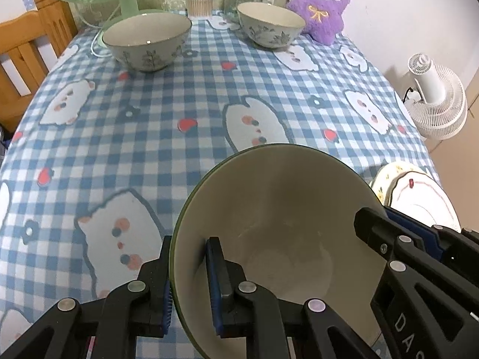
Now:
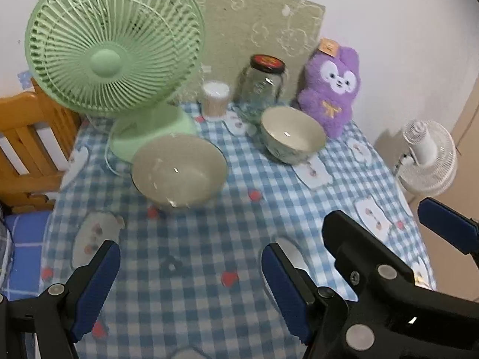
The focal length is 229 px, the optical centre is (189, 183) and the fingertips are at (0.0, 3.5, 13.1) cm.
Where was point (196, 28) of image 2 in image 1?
out of view
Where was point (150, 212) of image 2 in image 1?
[121, 76]
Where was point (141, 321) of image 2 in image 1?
[86, 163]
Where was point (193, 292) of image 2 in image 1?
[145, 135]
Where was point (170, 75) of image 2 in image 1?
out of view
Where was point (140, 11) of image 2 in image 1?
out of view
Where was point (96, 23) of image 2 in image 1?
out of view
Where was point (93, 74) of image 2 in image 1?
out of view
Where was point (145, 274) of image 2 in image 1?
[102, 121]
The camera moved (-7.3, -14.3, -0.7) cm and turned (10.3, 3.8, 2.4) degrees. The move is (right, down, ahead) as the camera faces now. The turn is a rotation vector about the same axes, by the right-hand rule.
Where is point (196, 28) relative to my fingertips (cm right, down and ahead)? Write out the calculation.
In image 1: out of view, so can't triangulate
Estimated depth ≈ 20.5 cm
Right of the camera ≈ 0.7 cm
Down from the camera ≈ -16.7 cm
From the fingertips = (right, down, depth) − fingertips = (0.7, -16.7, 20.5) − (0.0, 3.5, 13.1) = (0.7, -20.2, 7.4) cm
Would the fingertips close on that exact spot? no
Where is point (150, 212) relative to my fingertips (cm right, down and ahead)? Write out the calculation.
In image 1: (121, 76)
Lens distortion: too large to triangulate
Estimated depth ≈ 33.4 cm
Right of the camera ≈ -5.9 cm
Down from the camera ≈ 4.2 cm
From the fingertips = (right, down, depth) − fingertips = (-5.9, 4.2, 33.4) − (0.0, 3.5, 13.1) = (-5.9, 0.7, 20.3) cm
Would the fingertips close on that exact spot? no
